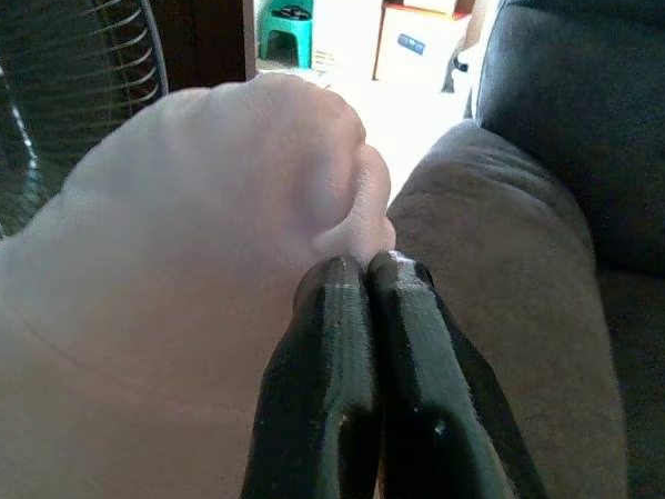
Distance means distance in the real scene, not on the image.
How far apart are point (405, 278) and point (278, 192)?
0.044 metres

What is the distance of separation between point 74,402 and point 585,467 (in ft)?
1.071

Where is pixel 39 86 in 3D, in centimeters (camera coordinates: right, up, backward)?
(-18.9, 10.5, -28.6)

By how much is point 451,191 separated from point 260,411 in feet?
1.594

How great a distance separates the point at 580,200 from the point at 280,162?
2.038 ft

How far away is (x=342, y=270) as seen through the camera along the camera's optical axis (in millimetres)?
83

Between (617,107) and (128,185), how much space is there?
2.090 ft

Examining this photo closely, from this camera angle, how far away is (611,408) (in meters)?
0.363

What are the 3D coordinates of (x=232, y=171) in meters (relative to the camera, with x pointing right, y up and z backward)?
(-0.025, 0.020, -0.113)

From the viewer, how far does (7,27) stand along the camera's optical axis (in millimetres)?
262

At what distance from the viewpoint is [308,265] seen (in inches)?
4.15

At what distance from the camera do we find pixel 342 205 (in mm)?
103

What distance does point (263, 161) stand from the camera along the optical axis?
0.111m

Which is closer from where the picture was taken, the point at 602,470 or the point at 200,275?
the point at 200,275

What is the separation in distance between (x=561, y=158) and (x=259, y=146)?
0.606m

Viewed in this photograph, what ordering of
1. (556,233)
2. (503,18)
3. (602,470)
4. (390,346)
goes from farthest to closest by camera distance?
(503,18) → (556,233) → (602,470) → (390,346)

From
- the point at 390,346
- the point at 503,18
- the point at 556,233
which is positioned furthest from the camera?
the point at 503,18

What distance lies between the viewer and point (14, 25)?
262mm

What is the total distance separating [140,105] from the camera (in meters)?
0.300

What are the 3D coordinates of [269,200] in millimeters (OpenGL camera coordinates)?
(-15, 12, -110)

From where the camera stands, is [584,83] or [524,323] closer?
[524,323]

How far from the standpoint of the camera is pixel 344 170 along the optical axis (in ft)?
0.344

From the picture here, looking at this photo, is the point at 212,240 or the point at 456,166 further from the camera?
the point at 456,166
